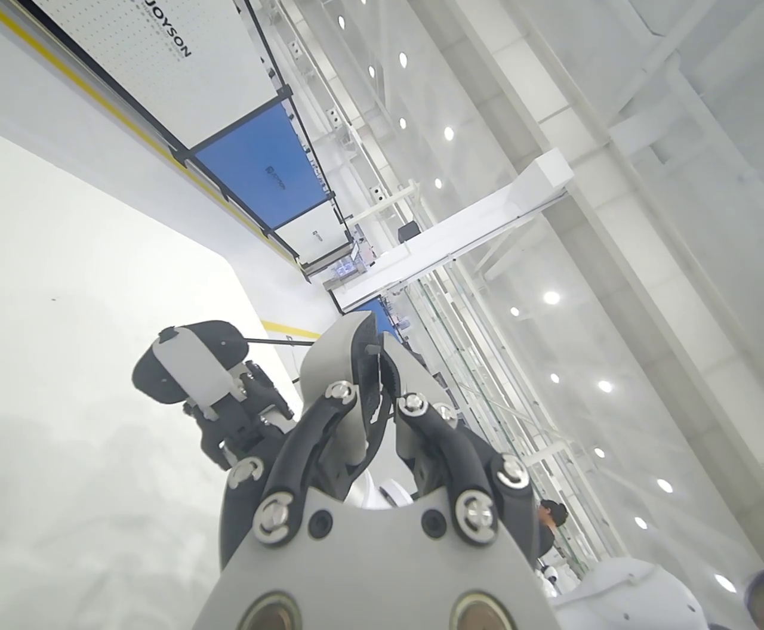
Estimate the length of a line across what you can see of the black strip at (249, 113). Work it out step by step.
Actual size: about 90.8 cm
Opposite edges: (178, 157), (291, 88)
Size in pixels = sqrt((291 - 178)^2 + (157 - 88)^2) = 132 px
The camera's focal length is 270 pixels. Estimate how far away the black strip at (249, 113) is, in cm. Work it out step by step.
Distance from the camera = focal length * actual size / size in pixels = 270 * 90.8 / 132 = 185.7 cm
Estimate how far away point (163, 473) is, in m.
0.291
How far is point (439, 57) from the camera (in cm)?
316.9
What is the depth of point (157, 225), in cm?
48.8
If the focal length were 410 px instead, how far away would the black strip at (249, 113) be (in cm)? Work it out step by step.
Distance from the camera = focal length * actual size / size in pixels = 410 * 90.8 / 132 = 282.0 cm
